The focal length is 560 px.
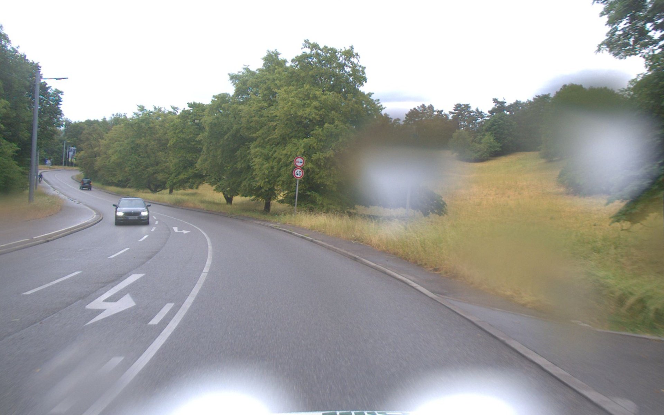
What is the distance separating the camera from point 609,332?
22.8ft

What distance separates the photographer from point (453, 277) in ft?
38.7

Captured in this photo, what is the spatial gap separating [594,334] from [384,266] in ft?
20.9

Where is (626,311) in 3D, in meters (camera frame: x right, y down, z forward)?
(4.02, 1.42, 7.77)

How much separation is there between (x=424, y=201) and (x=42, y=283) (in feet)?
109

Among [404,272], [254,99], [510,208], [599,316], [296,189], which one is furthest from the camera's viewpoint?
[510,208]

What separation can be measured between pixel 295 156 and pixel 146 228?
1010 centimetres

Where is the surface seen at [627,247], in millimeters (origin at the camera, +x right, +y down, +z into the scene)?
(9630, 1364, 18515)

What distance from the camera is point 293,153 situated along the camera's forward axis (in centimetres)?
3500

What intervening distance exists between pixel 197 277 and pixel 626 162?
12008 millimetres

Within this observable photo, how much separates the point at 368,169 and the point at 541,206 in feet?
69.3

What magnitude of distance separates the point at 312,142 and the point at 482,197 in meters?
34.0

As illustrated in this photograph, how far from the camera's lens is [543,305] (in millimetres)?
8666

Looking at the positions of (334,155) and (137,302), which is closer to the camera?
(137,302)

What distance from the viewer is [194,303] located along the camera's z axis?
28.0 ft

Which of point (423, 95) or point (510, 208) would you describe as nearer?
point (423, 95)

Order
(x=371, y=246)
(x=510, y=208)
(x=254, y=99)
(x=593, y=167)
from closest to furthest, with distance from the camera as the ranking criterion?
1. (x=593, y=167)
2. (x=371, y=246)
3. (x=254, y=99)
4. (x=510, y=208)

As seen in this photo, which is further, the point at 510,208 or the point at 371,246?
the point at 510,208

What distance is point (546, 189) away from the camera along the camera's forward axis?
68239 millimetres

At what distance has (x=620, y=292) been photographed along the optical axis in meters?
7.89

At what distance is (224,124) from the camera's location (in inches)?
1788

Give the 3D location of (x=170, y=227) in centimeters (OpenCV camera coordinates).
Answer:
(-879, 115, 2939)

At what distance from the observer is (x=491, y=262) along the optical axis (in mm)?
11640
